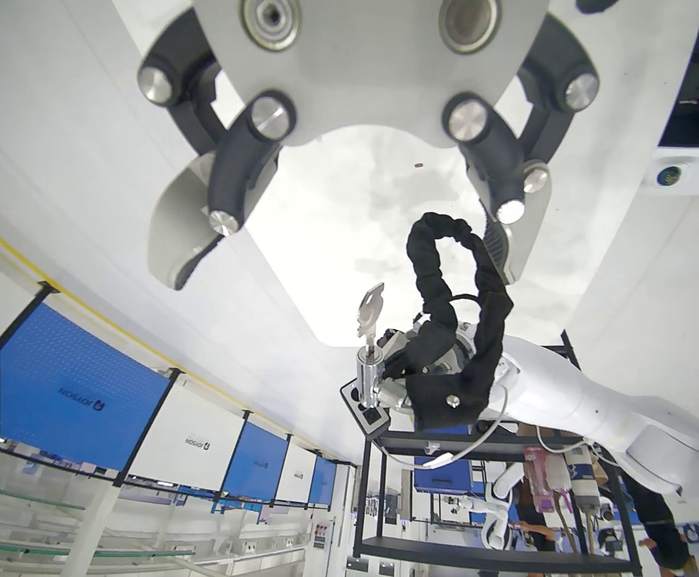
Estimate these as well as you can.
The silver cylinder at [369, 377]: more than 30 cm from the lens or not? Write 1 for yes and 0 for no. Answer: 0
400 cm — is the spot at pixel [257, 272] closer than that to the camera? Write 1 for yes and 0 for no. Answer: 1
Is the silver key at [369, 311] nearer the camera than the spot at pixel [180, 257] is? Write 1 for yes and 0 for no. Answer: 0
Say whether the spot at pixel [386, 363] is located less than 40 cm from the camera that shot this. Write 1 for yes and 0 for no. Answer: 1
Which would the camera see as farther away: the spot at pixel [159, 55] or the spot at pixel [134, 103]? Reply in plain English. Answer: The spot at pixel [134, 103] is deeper.
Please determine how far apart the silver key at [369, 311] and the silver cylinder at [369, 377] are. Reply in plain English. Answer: roughly 4.8 cm
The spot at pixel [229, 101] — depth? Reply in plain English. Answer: Roughly 30.3 cm from the viewpoint.
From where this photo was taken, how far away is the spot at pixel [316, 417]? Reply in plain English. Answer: About 369.8 cm.
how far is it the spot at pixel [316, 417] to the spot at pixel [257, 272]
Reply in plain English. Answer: Close to 283.7 cm.
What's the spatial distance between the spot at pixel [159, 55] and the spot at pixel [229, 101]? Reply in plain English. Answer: 33.9 cm
